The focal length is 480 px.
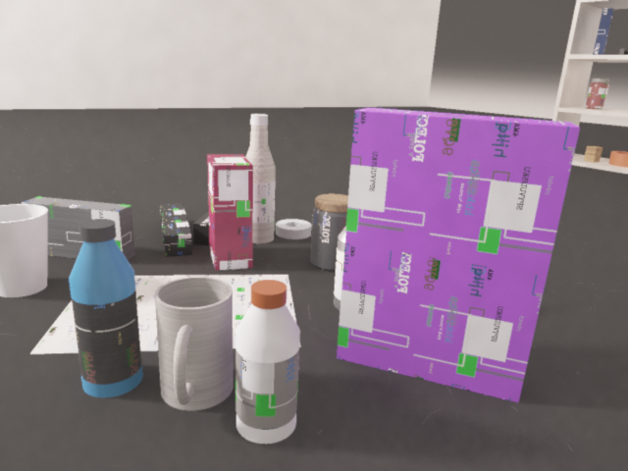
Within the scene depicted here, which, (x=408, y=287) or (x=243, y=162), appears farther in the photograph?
(x=243, y=162)

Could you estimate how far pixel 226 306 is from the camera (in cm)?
43.5

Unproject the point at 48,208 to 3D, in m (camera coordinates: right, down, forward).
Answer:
(-0.421, -0.043, 0.755)

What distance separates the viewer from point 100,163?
1.523 metres

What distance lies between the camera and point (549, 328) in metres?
0.631

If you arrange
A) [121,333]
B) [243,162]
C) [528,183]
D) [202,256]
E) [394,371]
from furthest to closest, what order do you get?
[202,256]
[243,162]
[394,371]
[121,333]
[528,183]

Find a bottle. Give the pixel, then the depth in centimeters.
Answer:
[105,313], 43.1 centimeters

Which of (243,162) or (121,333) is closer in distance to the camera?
(121,333)

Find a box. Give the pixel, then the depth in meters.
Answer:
(450, 243), 0.457 meters

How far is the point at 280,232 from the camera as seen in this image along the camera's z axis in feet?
3.036

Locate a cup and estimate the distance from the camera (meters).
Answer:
(23, 249), 0.621 meters

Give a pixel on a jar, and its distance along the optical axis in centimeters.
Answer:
[328,229], 75.0 centimeters

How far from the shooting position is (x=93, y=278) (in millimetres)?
421

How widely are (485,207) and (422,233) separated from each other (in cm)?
6.3

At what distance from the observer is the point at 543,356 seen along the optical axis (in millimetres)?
564

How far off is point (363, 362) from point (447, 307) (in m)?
0.117

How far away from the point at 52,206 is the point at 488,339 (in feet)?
2.188

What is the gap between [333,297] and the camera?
68.6 cm

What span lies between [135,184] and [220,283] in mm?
907

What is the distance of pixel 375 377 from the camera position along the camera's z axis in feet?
1.672

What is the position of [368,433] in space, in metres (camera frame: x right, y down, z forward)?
(0.049, 0.178, 0.429)
